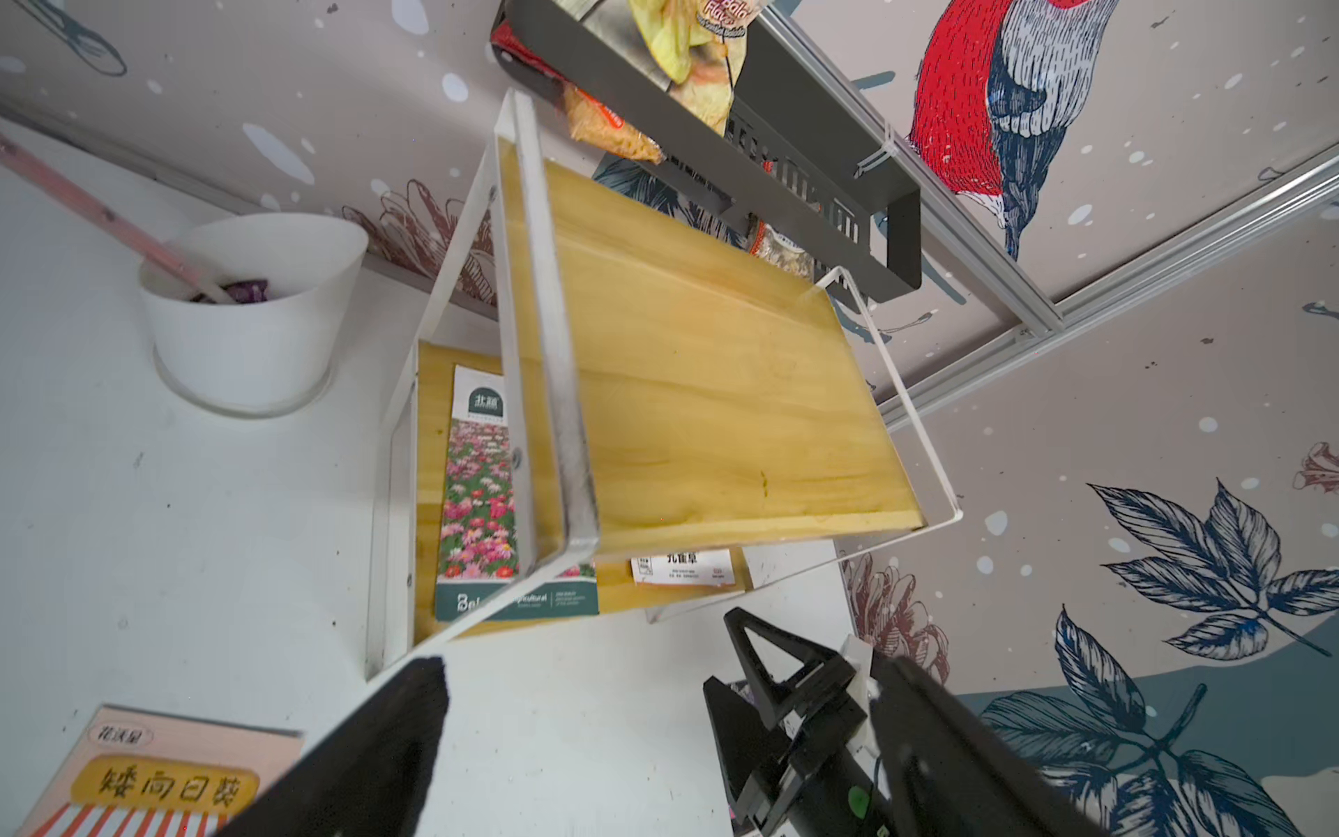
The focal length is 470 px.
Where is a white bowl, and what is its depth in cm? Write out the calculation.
Location: (244, 358)
Endpoints: (209, 408), (266, 213)
Size in pixels = sqrt((266 - 209)**2 + (408 - 213)**2) = 203 px
Physical size ~ 15.2 cm
Depth = focal length * physical size / size in pixels = 470 * 15.2 / 203 = 35.2 cm
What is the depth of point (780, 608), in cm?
68.2
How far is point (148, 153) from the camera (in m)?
0.466
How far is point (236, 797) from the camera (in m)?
0.307
